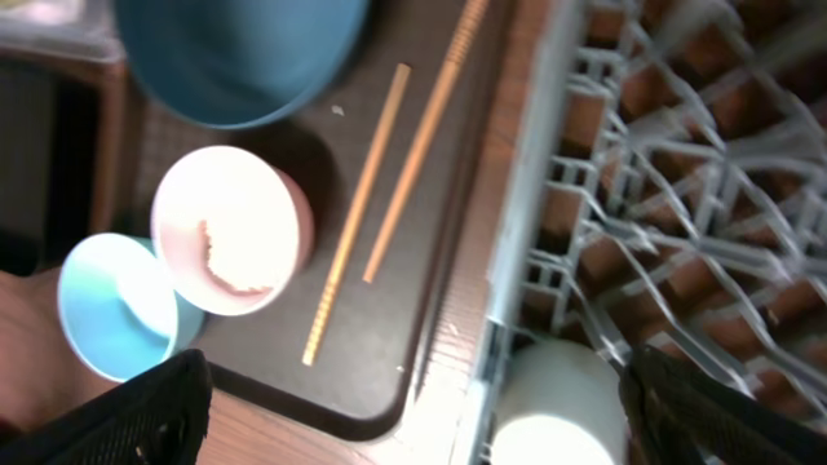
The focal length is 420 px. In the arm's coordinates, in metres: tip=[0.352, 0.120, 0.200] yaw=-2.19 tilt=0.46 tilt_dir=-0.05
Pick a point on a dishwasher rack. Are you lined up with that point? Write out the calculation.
Dishwasher rack: pixel (690, 189)
Where the gripper would land: (486, 267)
Error right in the image ≈ 0.122 m
Error up in the image ≈ 0.053 m
Image right, in the arm's axes = (cos(yaw), sin(yaw)) = (cos(-2.19), sin(-2.19)) = (-0.580, -0.814)
Image up, in the arm's axes = (-sin(yaw), cos(yaw)) = (0.814, -0.580)
Move = error right × image right + error up × image up = 0.122 × (-0.580, -0.814) + 0.053 × (0.814, -0.580) = (-0.028, -0.130) m
Goal = tip + move = (0.352, 0.120) + (-0.028, -0.130) = (0.324, -0.010) m
Distance to move = √((-0.028)² + (-0.130)²) = 0.133 m
Lined up (within 0.02 m)? 0.133 ≥ 0.02, so no
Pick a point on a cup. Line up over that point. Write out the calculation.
Cup: pixel (131, 323)
Where the gripper would land: (486, 267)
Error right in the image ≈ -0.310 m
Error up in the image ≈ -0.063 m
Image right, in the arm's axes = (cos(yaw), sin(yaw)) = (cos(-2.19), sin(-2.19)) = (-0.580, -0.814)
Image up, in the arm's axes = (-sin(yaw), cos(yaw)) = (0.814, -0.580)
Move = error right × image right + error up × image up = -0.310 × (-0.580, -0.814) + (-0.063) × (0.814, -0.580) = (0.129, 0.289) m
Goal = tip + move = (0.352, 0.120) + (0.129, 0.289) = (0.481, 0.409) m
Distance to move = √(0.129² + 0.289²) = 0.316 m
Already lined up (within 0.02 m)? 0.316 ≥ 0.02, so no
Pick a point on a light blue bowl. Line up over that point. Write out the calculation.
Light blue bowl: pixel (234, 58)
Where the gripper would land: (486, 267)
Error right in the image ≈ -0.199 m
Error up in the image ≈ 0.159 m
Image right, in the arm's axes = (cos(yaw), sin(yaw)) = (cos(-2.19), sin(-2.19)) = (-0.580, -0.814)
Image up, in the arm's axes = (-sin(yaw), cos(yaw)) = (0.814, -0.580)
Move = error right × image right + error up × image up = -0.199 × (-0.580, -0.814) + 0.159 × (0.814, -0.580) = (0.245, 0.070) m
Goal = tip + move = (0.352, 0.120) + (0.245, 0.070) = (0.597, 0.190) m
Distance to move = √(0.245² + 0.070²) = 0.255 m
Already lined up (within 0.02 m)? 0.255 ≥ 0.02, so no
